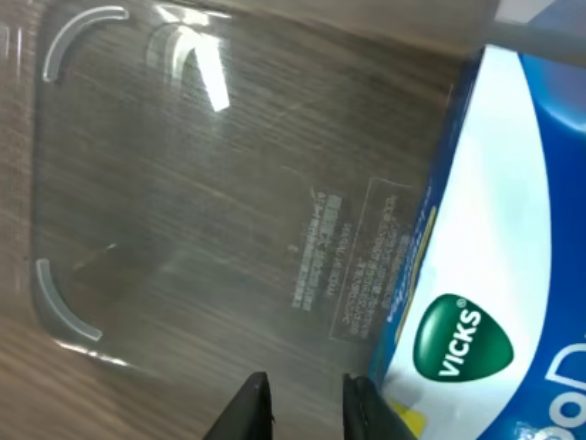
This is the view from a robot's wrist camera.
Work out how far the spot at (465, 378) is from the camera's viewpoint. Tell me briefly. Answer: The camera is separated from the spot at (465, 378) by 9.2 cm.
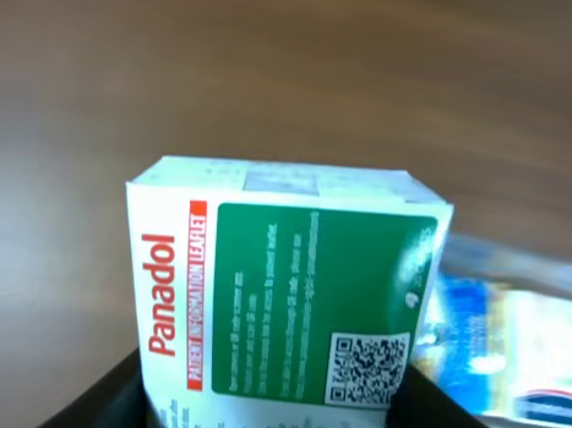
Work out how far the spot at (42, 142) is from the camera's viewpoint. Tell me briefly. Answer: The camera is separated from the spot at (42, 142) by 32.6 cm.
